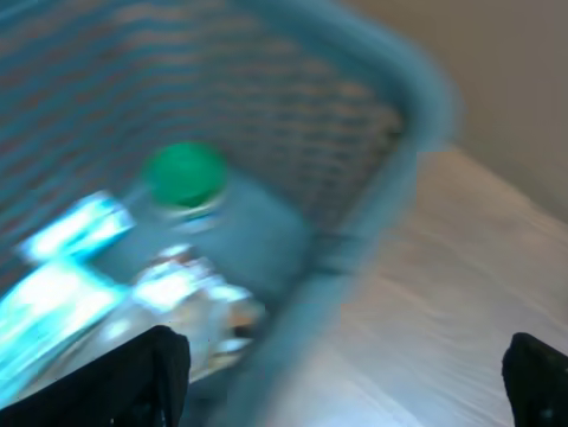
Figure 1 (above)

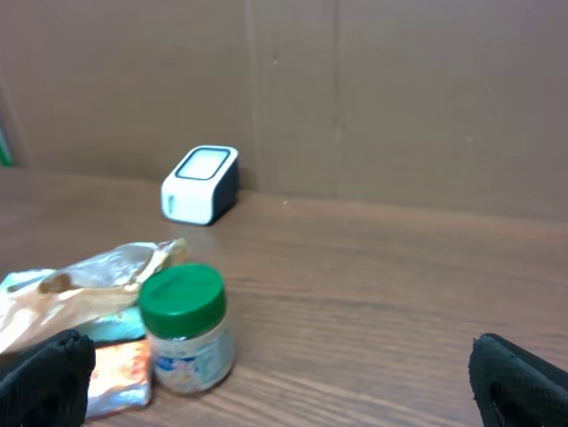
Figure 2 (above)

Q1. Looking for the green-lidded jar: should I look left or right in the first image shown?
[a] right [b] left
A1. b

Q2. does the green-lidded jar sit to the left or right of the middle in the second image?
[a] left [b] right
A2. a

